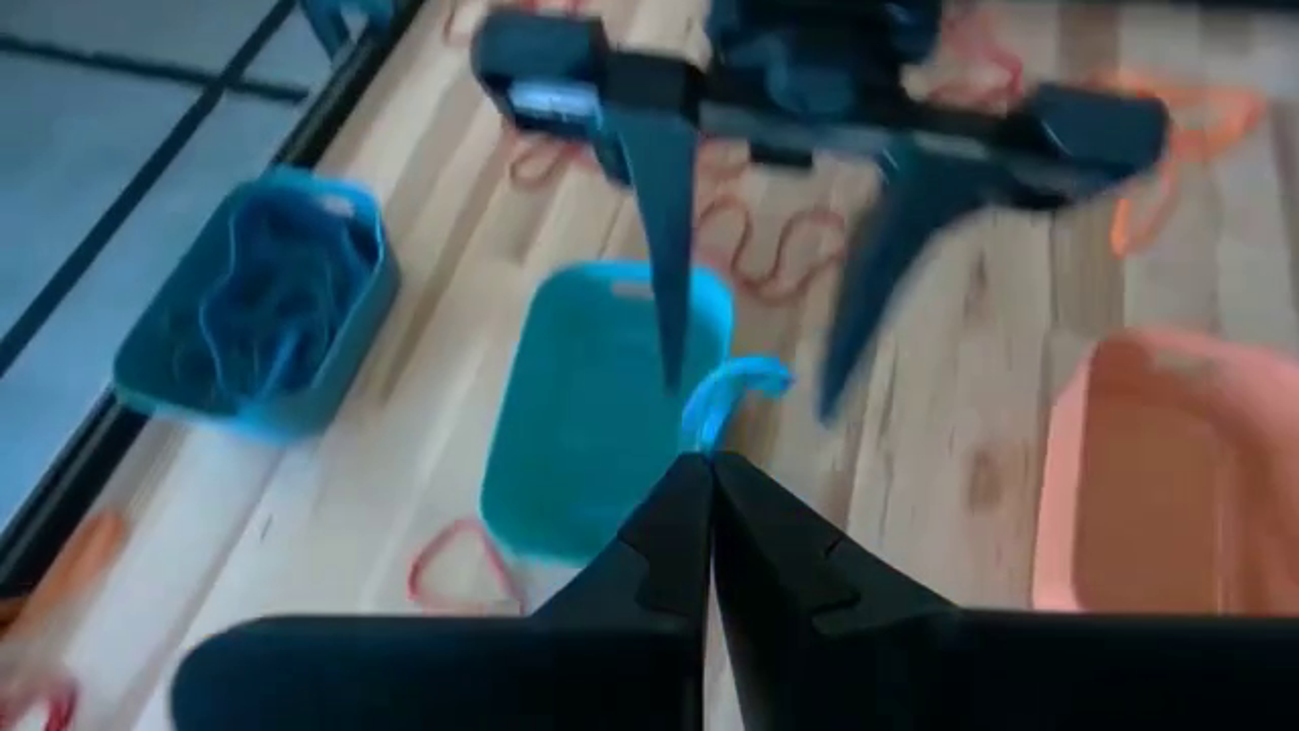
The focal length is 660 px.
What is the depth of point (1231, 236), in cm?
38.9
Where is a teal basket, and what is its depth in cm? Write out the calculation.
Position in the image: (254, 331)
Edge pixels: (208, 418), (331, 180)
Span in the image = sqrt((331 - 208)^2 + (418 - 180)^2) = 268 px
Physical span ≈ 15.1 cm
Depth = focal length * physical span / span in the image = 660 * 15.1 / 268 = 37.2 cm
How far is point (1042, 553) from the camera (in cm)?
31.0
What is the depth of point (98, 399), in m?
0.382
